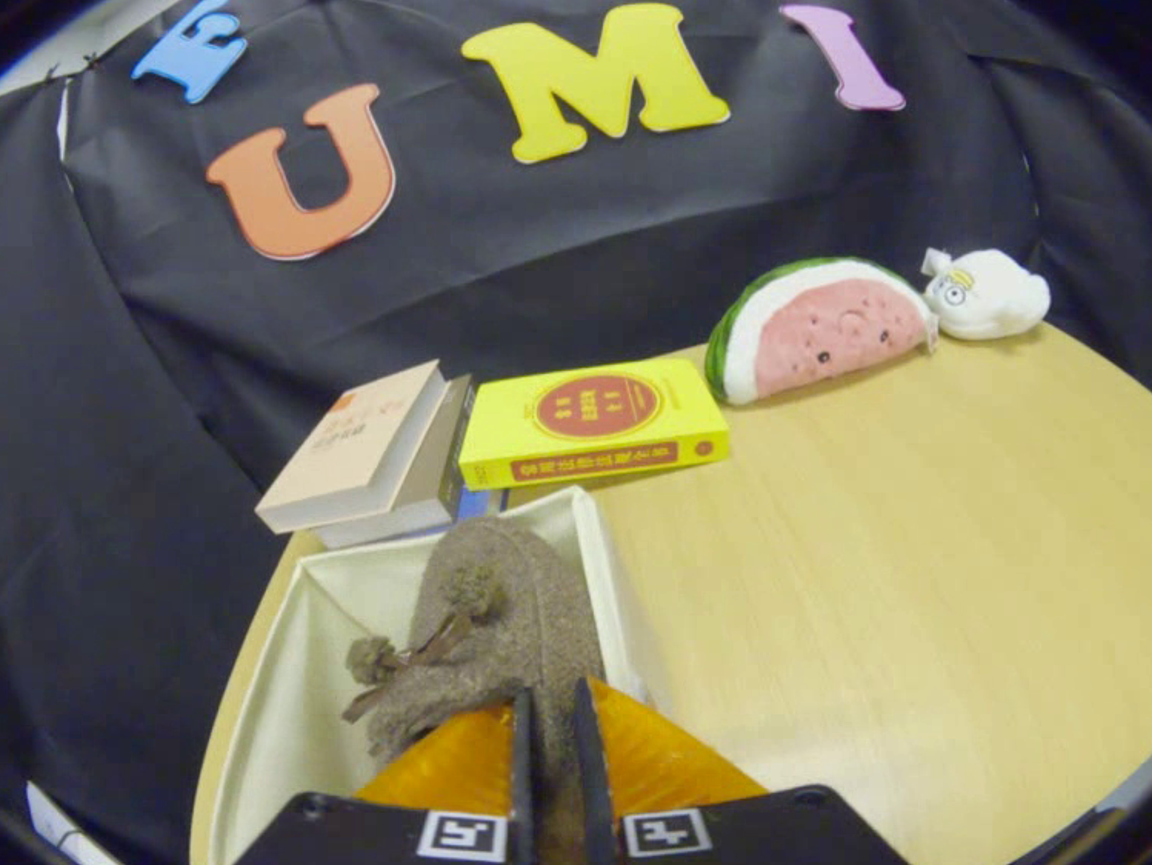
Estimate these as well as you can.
How long is the yellow book from one end to the other, in inches?

10.7 inches.

Measure the straight-line distance from the watermelon plush located at 826,319 to the yellow book located at 620,419. In inches, please.

10.7 inches.

Where along the depth axis is the watermelon plush, counting from the camera, in inches?

18.7 inches.

